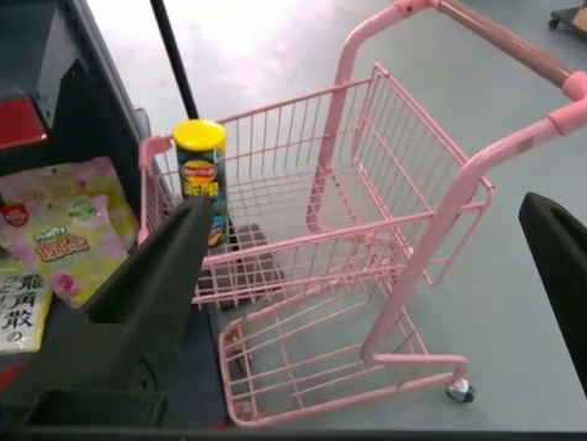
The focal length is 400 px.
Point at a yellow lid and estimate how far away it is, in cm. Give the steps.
Location: (197, 134)
Opposite edges: (173, 134), (225, 134)
Apparent size = 225 - 173 = 52 px
Real size ≈ 6.8 cm
Depth = focal length × real size / apparent size = 400 × 6.8 / 52 = 52.3 cm
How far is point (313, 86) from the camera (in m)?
2.224
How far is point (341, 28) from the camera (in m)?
2.745
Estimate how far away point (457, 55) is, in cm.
250.2
